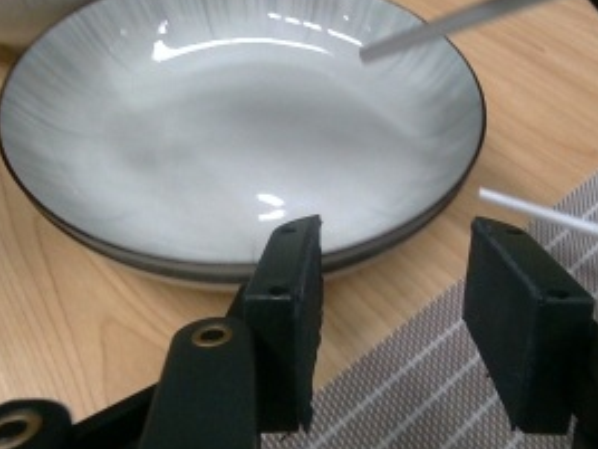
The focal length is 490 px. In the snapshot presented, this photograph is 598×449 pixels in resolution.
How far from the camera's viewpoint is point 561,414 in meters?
0.072

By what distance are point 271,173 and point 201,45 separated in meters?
0.087

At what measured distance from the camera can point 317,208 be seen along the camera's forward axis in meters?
0.190

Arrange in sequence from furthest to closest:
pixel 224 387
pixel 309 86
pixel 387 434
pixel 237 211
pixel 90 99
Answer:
pixel 309 86 → pixel 90 99 → pixel 237 211 → pixel 387 434 → pixel 224 387

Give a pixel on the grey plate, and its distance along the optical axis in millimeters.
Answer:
(210, 137), 215 millimeters

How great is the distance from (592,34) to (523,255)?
11.80 inches

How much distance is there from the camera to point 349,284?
178 mm

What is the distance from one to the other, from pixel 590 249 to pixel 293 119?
14.0 cm

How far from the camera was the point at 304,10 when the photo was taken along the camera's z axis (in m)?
0.249

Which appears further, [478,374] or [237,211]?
[237,211]

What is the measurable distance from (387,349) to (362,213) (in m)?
0.050

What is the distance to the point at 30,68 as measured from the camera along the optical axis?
7.70 inches

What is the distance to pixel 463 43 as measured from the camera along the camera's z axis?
0.288 meters

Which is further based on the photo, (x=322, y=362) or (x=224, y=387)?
(x=322, y=362)

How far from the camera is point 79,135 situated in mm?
200

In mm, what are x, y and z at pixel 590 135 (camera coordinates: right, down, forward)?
(150, -46, 236)

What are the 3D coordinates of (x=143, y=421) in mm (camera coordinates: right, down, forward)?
(-21, 27, 69)

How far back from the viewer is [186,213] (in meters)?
0.186
